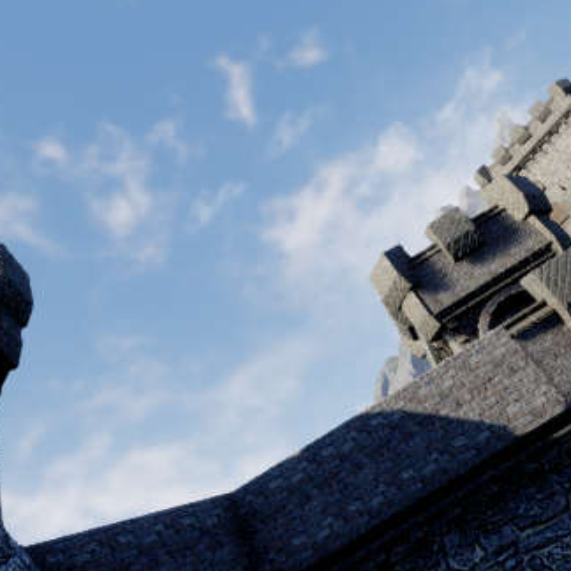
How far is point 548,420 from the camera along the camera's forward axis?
502 inches

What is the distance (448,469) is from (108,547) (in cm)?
800

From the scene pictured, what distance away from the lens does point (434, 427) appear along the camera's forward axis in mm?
13724

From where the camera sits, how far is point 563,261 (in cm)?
1382

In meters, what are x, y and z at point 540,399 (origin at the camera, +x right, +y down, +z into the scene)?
(5.99, 2.66, 13.08)

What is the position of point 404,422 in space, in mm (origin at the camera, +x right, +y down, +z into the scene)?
(3012, 3416, 14070)

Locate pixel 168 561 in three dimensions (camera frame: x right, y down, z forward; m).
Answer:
(-2.67, 6.37, 13.21)

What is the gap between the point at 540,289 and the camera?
14.1 metres

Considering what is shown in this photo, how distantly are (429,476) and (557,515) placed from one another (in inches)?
111

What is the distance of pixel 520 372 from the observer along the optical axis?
13536mm

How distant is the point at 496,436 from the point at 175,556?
7991 millimetres

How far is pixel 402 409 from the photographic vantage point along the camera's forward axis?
46.7 feet

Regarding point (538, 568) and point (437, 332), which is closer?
point (538, 568)

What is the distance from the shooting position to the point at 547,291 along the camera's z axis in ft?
44.8

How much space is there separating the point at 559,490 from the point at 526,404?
1957 mm

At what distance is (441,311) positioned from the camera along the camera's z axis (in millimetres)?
19621

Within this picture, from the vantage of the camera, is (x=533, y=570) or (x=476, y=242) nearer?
(x=533, y=570)

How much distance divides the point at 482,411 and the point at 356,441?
316 cm

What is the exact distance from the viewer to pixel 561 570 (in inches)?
464

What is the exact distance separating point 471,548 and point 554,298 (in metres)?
6.12
